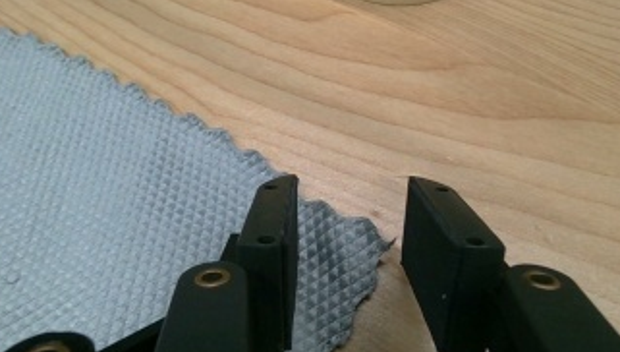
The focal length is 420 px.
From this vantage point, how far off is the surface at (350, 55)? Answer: ~15.4 centimetres
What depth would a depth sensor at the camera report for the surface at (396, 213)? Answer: ~12.0 centimetres
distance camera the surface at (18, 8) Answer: ~18.1 centimetres
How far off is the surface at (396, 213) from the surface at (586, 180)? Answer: ~5.7 centimetres
